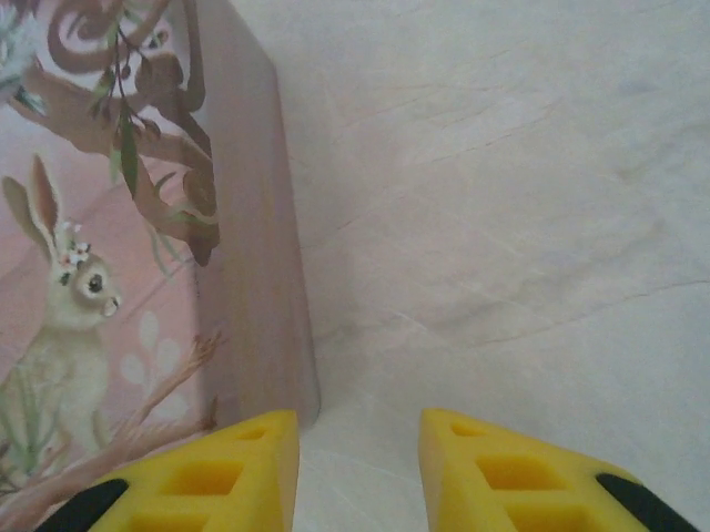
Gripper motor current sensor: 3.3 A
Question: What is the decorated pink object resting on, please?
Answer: A pale, marble-like surface.

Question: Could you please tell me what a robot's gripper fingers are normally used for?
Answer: They are normally used for grasping and holding objects.

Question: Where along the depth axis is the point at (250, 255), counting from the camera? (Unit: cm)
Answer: 13.6 centimetres

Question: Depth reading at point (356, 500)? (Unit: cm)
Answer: 17.0 centimetres

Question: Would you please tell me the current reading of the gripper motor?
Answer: 3.3 A

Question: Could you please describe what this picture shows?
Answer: Two yellow gripper fingers are over a pale, marble-like surface, beside a pinkish box-like object decorated with a painted rabbit and branches.

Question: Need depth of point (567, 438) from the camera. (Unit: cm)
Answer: 15.4 centimetres

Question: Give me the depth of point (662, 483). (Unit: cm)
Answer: 14.5 centimetres

